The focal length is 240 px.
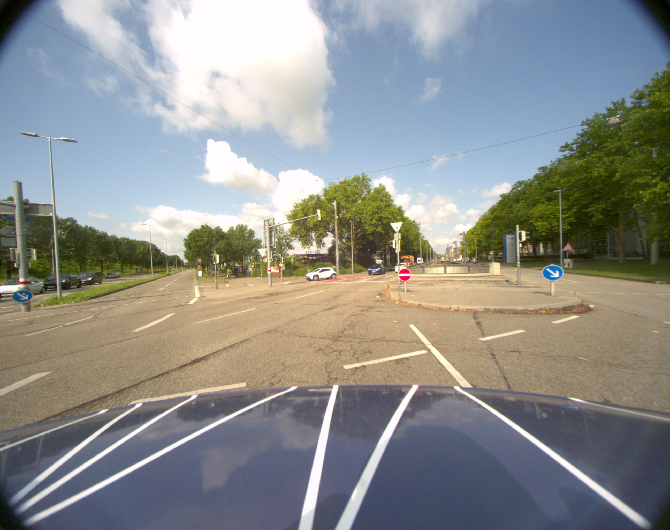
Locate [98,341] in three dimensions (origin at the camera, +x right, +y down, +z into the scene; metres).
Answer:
(-6.61, 2.04, 6.52)

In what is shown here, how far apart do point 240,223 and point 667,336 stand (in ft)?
155

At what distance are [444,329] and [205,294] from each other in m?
17.3

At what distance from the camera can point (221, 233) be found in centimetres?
3570

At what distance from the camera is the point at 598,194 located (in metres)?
24.9

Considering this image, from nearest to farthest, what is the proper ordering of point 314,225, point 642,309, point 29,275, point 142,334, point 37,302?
point 142,334 → point 642,309 → point 37,302 → point 314,225 → point 29,275

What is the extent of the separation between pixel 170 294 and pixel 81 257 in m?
48.3

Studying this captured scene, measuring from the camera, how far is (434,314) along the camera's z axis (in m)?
7.79

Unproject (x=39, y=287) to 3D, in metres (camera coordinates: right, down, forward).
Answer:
(-26.41, 1.76, 20.92)

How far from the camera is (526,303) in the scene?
9.11m

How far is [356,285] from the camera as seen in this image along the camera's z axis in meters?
18.6

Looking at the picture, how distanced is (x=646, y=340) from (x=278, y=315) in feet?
32.6

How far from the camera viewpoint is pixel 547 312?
760cm

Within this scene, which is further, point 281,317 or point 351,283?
point 351,283

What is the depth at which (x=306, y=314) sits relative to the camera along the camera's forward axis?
8.76 metres

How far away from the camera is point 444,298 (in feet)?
34.3

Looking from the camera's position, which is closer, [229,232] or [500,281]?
[500,281]

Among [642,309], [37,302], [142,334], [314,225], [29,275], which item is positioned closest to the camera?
[142,334]

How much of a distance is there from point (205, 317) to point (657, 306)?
17.4m

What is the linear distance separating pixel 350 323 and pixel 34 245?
5563cm

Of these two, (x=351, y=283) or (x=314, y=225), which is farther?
(x=314, y=225)

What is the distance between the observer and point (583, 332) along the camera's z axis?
5.67m

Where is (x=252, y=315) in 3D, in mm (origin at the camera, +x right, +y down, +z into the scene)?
(-3270, 1850, 9198)
